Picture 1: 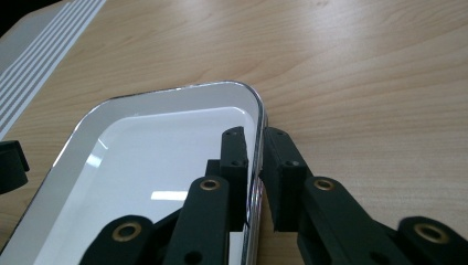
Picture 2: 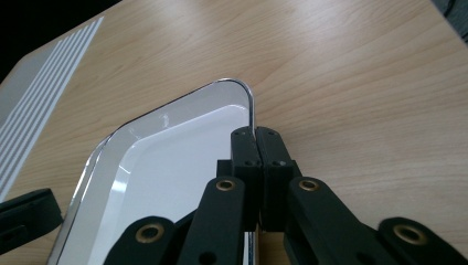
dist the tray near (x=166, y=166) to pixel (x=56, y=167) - 17 cm
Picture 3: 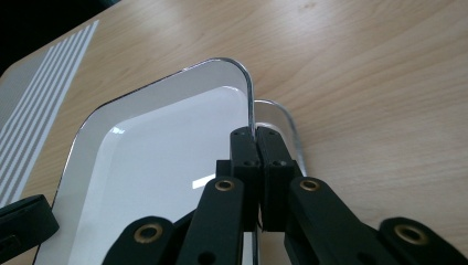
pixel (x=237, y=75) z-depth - 15 cm
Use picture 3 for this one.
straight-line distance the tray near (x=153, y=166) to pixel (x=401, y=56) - 19 cm
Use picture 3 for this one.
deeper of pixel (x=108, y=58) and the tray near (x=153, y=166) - pixel (x=108, y=58)
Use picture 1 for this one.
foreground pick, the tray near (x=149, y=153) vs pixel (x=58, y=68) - the tray near (x=149, y=153)
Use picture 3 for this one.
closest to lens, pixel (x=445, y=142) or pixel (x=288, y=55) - pixel (x=445, y=142)
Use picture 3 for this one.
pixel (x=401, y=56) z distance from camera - 17 cm
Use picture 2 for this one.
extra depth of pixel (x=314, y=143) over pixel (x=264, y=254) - 2 cm
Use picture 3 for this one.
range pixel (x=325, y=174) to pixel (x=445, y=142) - 6 cm
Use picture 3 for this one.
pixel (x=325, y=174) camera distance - 15 cm
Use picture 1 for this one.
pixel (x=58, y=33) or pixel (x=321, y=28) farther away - pixel (x=58, y=33)
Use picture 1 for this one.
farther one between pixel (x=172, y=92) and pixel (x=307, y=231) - pixel (x=172, y=92)
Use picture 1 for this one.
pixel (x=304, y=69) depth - 18 cm
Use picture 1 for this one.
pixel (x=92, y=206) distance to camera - 17 cm
